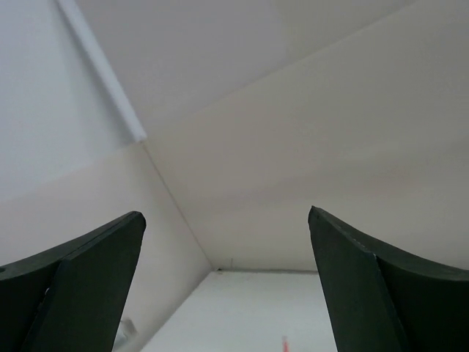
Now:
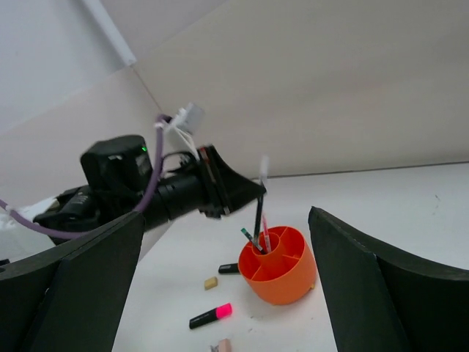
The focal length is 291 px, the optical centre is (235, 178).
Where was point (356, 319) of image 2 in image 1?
on the gripper
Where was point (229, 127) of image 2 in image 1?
[239, 211]
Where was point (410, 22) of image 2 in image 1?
[446, 116]
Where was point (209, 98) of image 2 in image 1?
[219, 179]
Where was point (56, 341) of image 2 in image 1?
on the gripper
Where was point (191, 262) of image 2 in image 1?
out of view
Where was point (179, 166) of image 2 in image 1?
moved
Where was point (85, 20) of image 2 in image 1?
[100, 97]
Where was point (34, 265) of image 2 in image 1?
on the gripper
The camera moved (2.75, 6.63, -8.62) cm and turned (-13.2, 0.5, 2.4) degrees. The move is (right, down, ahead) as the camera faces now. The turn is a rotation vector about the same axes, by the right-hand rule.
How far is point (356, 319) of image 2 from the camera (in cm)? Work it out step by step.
Same point in image 1: it moves with the camera, so can't triangulate
Depth by eye: about 9.2 cm
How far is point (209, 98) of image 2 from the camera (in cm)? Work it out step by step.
Same point in image 1: (219, 179)
Lens distortion: small
With the camera's turn undone = (219, 179) rotated by (13.2, -0.5, -2.4) degrees = (215, 112)
Parallax in y = 112 - 98 = 14 px
Pixels from centre = 112 - 178 = -66 px
Depth = (focal length * move down - pixels from centre * move ahead) / parallax = (291 * 6.63 - (-66) * (-8.62)) / 14 = (1929.33 - 568.92) / 14 = 1360.41 / 14 = 97.2 cm
